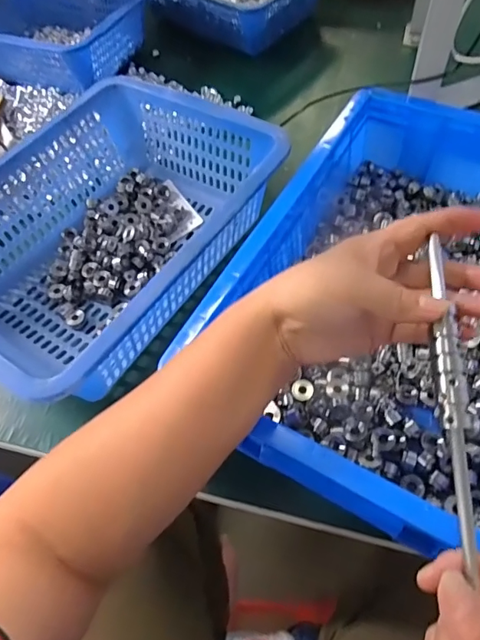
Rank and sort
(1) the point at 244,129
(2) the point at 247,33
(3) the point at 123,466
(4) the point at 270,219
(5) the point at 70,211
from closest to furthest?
(3) the point at 123,466 < (4) the point at 270,219 < (1) the point at 244,129 < (5) the point at 70,211 < (2) the point at 247,33

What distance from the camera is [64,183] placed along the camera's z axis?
58.2 centimetres

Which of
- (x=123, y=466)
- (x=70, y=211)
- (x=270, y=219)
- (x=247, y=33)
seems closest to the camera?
(x=123, y=466)

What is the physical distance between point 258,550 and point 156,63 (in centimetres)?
95.9

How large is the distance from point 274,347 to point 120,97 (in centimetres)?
44.0

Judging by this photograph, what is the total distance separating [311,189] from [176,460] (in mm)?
305

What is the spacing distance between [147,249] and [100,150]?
0.510 ft

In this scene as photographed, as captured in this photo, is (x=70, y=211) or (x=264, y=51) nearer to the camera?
(x=70, y=211)

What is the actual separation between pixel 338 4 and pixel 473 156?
51.1 cm

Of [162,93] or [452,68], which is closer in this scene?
[452,68]

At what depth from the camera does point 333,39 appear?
79.9 cm

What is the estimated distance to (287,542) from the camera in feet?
3.385

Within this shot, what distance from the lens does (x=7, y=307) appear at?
1.829 feet

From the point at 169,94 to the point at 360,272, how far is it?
0.360 metres

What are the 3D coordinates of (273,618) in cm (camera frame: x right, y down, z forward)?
(5.8, 51.9, 86.3)

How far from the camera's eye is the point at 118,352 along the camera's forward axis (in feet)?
1.443

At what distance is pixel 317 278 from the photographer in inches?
11.89

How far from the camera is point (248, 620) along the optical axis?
0.857 metres

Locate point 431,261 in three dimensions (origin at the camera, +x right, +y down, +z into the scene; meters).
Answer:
(0.127, -0.039, 0.318)

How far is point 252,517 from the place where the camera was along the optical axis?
3.438 feet

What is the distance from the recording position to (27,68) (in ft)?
2.520

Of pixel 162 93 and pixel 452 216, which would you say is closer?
pixel 452 216

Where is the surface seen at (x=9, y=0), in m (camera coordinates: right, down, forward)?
(-0.393, -0.545, 0.813)
